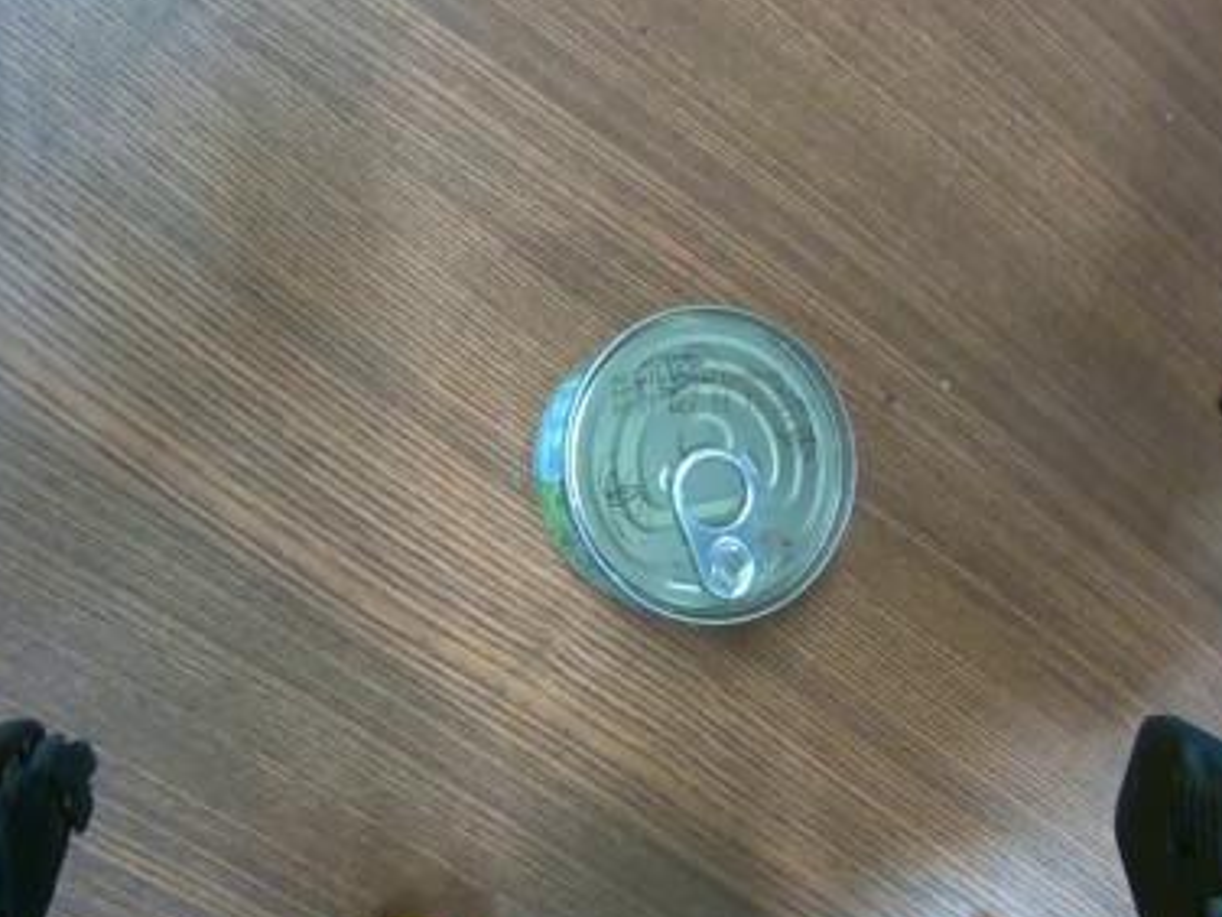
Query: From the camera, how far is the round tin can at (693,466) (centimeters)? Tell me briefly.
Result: From the lens, the round tin can at (693,466) is about 25.1 centimeters away.
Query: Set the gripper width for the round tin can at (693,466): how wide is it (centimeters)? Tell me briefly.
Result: Measured across, the round tin can at (693,466) comes to 7.9 centimeters.
